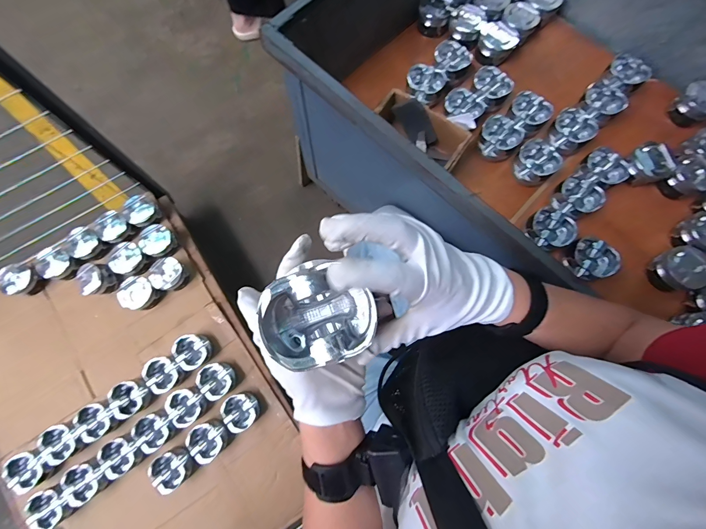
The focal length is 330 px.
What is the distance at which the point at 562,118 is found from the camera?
28.44 inches

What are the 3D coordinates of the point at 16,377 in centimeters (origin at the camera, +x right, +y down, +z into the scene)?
(-88.9, 29.8, 87.3)

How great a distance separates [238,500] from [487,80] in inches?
45.56

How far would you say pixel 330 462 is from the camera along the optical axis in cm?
29.3

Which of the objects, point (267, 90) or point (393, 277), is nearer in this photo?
point (393, 277)

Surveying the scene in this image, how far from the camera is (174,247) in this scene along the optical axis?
3.055 feet

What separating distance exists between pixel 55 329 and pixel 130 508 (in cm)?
50.7

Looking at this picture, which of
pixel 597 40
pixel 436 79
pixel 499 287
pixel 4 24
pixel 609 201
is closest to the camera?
pixel 499 287

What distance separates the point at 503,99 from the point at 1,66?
0.93 meters

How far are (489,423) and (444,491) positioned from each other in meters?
0.06

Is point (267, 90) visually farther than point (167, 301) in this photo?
Yes

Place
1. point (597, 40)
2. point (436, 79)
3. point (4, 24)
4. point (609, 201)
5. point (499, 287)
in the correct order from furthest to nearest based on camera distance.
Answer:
point (4, 24), point (597, 40), point (436, 79), point (609, 201), point (499, 287)

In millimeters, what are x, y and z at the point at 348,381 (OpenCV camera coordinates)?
(-4, 103, 291)

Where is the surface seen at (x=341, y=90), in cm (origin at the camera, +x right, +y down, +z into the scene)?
(-1.8, -27.9, 53.1)

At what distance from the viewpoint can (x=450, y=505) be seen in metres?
0.22

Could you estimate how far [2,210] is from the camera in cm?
102.0

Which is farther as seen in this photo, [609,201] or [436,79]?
[436,79]

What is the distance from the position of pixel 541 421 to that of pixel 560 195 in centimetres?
58.2

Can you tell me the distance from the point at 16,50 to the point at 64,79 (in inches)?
6.76

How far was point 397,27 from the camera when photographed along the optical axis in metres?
0.79

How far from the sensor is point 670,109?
758mm

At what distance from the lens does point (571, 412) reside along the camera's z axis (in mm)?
225

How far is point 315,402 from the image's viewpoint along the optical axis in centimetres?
28.2
